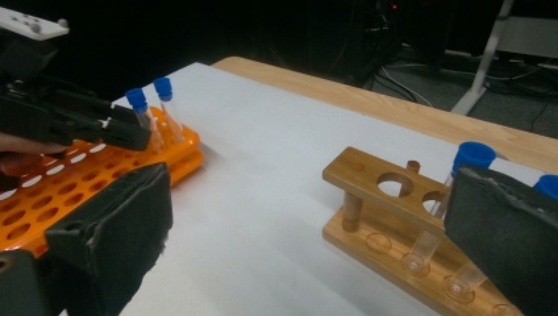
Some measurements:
camera depth of the wooden rack at x=387, y=203:
0.18 m
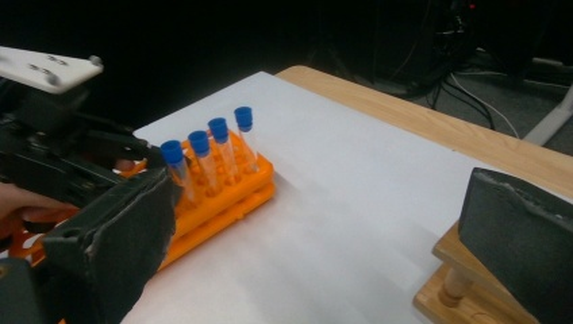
camera depth of the wooden stand at x=458, y=284:
0.19 m
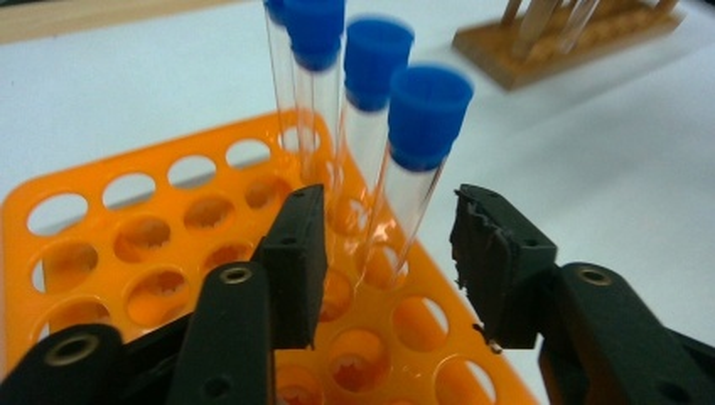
camera depth of the point at x=496, y=171:
0.23 m
